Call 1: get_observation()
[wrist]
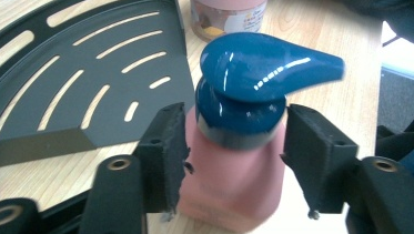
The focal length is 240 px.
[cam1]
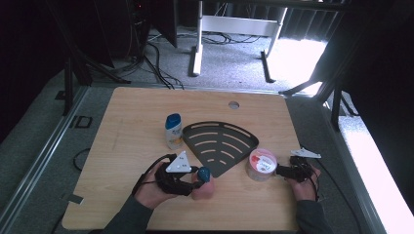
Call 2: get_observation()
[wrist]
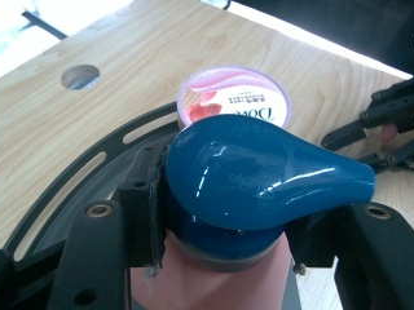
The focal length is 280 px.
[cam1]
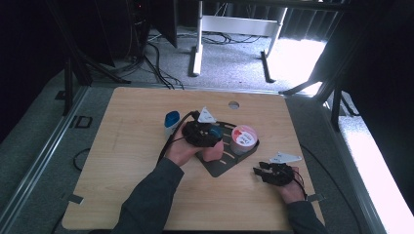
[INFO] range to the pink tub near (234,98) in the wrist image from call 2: 0.241 m
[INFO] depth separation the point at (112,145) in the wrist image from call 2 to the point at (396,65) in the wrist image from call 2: 0.827 m
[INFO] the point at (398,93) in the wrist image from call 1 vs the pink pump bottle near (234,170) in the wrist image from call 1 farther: the point at (398,93) in the wrist image from call 1
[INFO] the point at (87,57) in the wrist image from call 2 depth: 0.381 m
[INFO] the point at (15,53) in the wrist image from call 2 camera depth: 1.335 m
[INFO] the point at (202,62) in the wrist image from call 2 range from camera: 0.381 m
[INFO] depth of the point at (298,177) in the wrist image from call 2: 0.077 m
